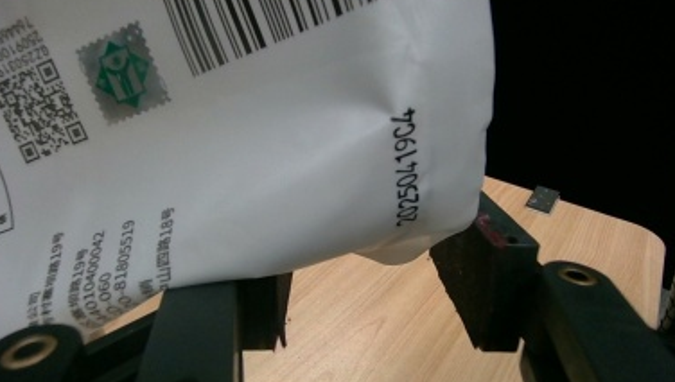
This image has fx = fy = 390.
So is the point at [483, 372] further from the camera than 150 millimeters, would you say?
yes

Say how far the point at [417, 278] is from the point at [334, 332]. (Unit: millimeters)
75 millimeters

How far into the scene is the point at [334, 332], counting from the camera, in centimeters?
23.2 centimeters

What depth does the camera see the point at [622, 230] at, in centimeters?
33.1 centimeters

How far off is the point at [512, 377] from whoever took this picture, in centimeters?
21.2 centimeters

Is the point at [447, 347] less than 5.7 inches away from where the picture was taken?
no

